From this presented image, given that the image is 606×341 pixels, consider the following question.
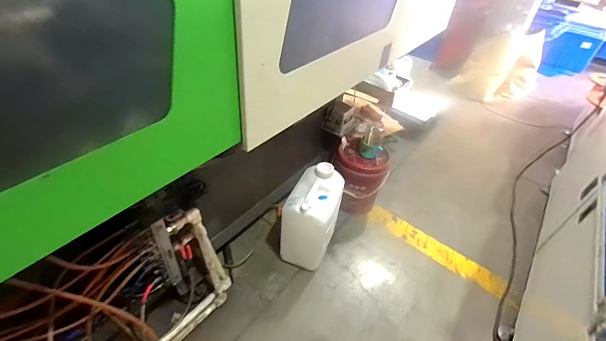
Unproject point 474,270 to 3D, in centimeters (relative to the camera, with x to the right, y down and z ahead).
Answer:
(90.8, 52.7, 174.3)

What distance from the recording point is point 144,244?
1.062 meters

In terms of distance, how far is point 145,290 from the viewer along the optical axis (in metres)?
1.192

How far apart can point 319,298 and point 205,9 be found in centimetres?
129.9

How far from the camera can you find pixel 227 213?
1740mm

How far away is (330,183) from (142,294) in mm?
874

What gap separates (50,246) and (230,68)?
558 millimetres

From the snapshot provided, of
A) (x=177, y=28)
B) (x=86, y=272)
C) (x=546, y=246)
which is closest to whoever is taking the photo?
(x=177, y=28)

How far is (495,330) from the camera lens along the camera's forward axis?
1498 mm

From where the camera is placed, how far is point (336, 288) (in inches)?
62.48

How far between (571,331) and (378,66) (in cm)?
130.9

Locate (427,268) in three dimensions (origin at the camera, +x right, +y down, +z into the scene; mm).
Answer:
(636, 499, 1683)

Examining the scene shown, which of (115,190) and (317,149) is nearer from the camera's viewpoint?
(115,190)

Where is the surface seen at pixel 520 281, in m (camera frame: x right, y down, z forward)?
(1.100, 0.559, 1.666)

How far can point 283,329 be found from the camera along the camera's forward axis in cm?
143.5

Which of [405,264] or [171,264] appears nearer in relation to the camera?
[171,264]

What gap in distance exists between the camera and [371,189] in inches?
69.26

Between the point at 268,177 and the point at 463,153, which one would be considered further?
the point at 463,153

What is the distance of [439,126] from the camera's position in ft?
8.325

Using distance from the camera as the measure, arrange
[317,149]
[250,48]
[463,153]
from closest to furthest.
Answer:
[250,48] < [317,149] < [463,153]

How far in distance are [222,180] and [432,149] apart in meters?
1.551

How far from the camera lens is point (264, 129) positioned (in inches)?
40.40

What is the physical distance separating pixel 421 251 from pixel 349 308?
0.525 m
